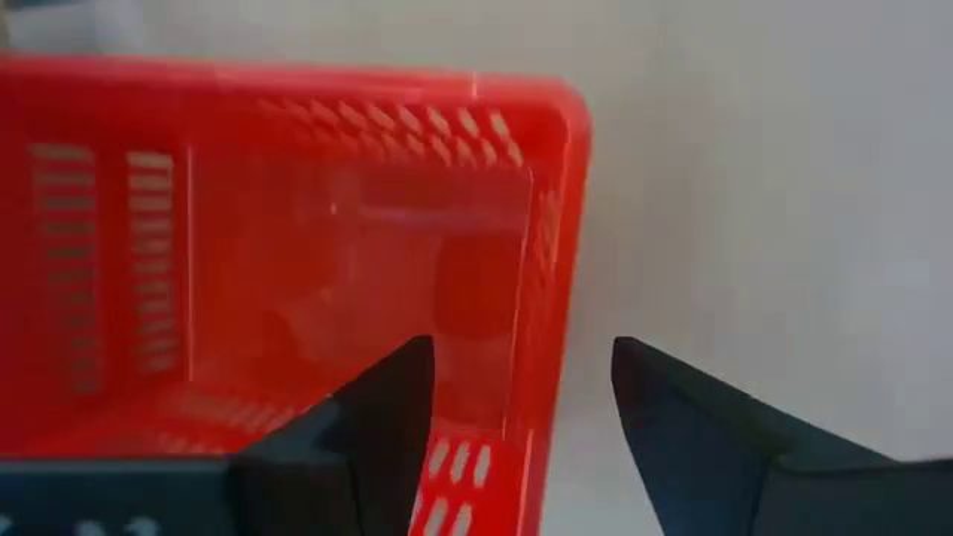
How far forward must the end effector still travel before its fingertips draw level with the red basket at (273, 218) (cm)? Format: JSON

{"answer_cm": 5.4}

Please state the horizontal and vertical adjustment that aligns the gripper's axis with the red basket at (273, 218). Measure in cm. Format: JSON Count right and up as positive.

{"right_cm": -7.7, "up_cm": 1.9}

